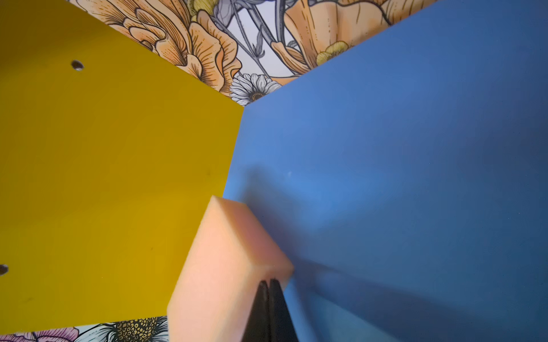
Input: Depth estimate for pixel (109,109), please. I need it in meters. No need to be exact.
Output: 0.14 meters.
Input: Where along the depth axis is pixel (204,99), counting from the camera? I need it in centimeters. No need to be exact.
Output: 18 centimeters.
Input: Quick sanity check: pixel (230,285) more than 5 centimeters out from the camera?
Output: Yep.
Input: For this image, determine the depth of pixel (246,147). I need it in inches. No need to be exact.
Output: 7 inches.
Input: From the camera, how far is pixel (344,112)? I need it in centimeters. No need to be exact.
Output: 10 centimeters.
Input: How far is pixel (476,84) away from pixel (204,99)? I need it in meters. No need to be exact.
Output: 0.18 meters.
